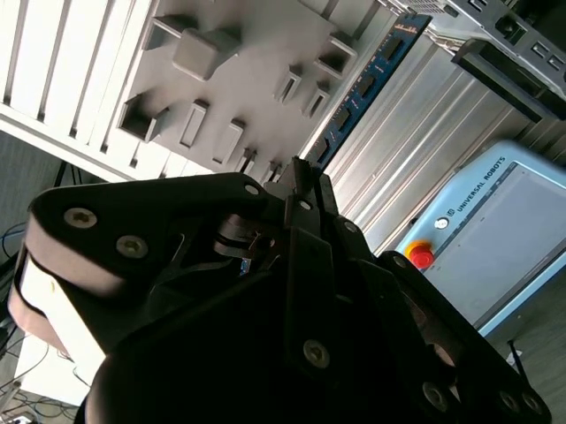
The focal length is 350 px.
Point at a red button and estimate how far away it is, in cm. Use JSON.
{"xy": [421, 256], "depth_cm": 44.7}
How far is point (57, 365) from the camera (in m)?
1.770
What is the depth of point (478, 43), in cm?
24.5
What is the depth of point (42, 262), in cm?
7.5
